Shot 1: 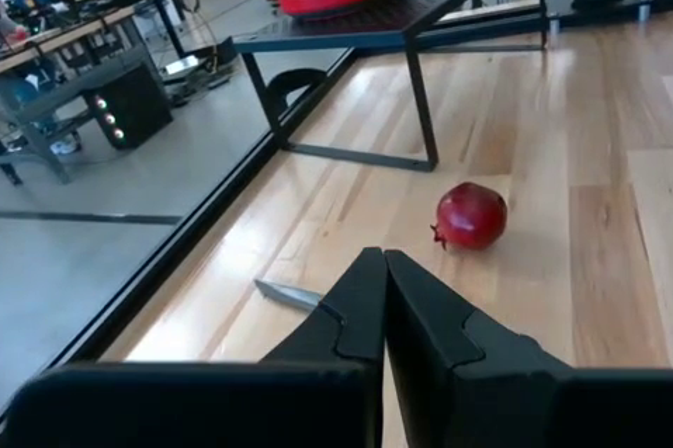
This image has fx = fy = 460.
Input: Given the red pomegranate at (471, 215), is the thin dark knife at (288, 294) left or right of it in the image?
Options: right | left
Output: left
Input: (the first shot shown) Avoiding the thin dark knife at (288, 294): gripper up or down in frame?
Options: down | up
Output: up
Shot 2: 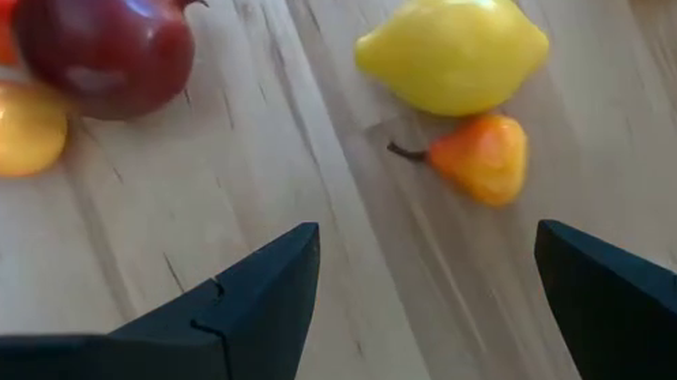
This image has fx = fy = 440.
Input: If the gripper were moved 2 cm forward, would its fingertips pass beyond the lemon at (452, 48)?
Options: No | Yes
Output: No
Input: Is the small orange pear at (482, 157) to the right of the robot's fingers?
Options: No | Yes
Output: Yes
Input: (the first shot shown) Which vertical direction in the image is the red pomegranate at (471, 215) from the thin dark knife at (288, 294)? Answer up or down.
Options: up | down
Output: up
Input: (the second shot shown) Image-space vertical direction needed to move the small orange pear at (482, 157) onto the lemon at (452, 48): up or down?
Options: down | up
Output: up
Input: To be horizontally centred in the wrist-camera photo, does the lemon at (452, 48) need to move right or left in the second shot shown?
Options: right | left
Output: left
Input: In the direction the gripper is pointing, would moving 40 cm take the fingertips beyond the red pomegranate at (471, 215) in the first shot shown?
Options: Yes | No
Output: Yes
